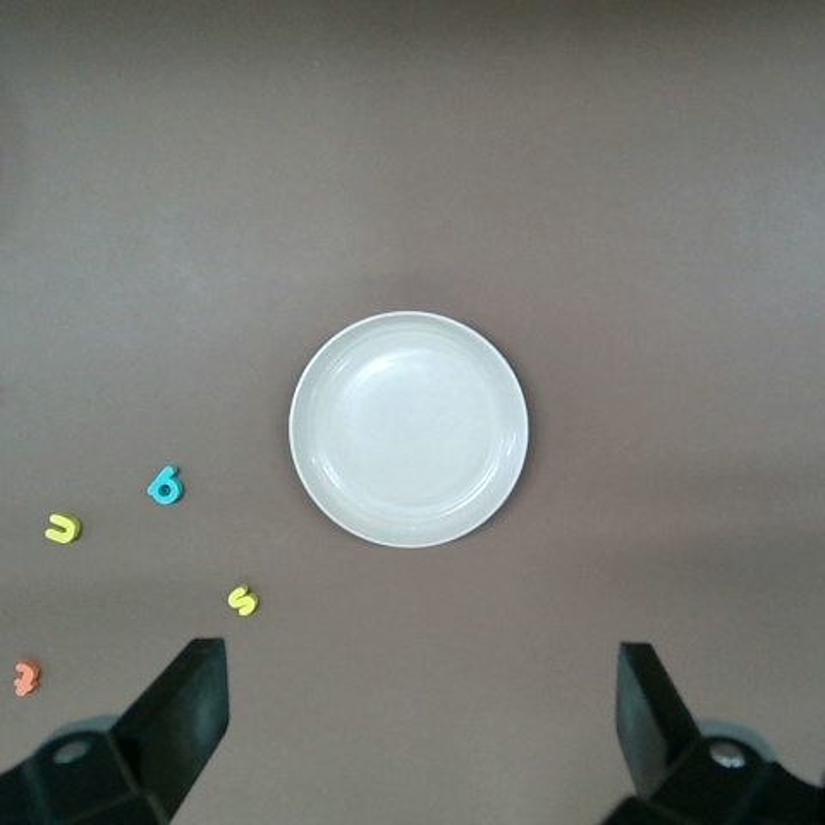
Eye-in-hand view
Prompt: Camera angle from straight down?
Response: Approx. 8°.

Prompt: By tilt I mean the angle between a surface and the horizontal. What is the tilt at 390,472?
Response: Approx. 0°.

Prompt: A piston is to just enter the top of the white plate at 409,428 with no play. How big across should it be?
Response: Approx. 7 inches.

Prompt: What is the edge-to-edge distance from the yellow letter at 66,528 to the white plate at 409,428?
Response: Approx. 8 inches.

